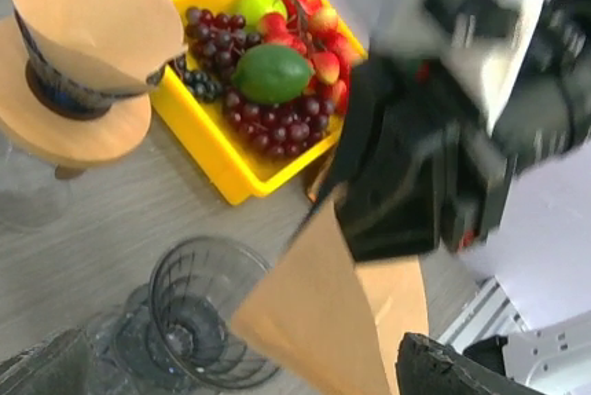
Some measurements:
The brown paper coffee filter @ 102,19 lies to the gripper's left.
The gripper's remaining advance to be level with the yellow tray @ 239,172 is thirty-five centimetres.
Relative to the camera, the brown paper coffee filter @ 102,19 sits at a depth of thirty-six centimetres.
